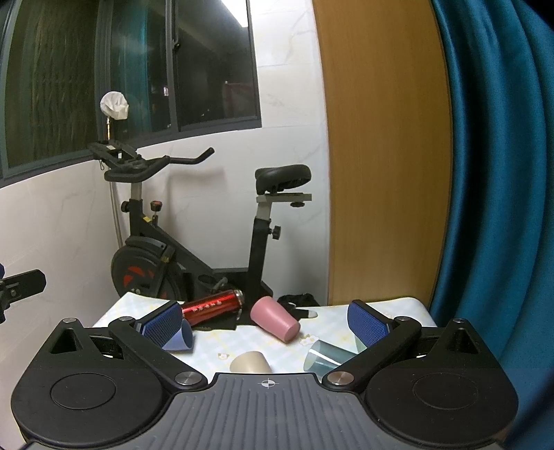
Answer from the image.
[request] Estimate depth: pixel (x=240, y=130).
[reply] The camera sees pixel (x=240, y=130) at a depth of 109.2 cm.
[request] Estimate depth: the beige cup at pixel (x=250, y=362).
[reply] The camera sees the beige cup at pixel (x=250, y=362) at a depth of 41.3 cm.
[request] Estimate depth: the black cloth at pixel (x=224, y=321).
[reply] The camera sees the black cloth at pixel (x=224, y=321) at a depth of 60.9 cm.
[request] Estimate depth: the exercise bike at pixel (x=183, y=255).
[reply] The camera sees the exercise bike at pixel (x=183, y=255) at a depth of 106.6 cm.
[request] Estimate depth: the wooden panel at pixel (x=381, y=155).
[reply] The camera sees the wooden panel at pixel (x=381, y=155) at a depth of 50.6 cm.
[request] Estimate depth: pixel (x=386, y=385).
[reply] The camera sees pixel (x=386, y=385) at a depth of 5.0 cm.
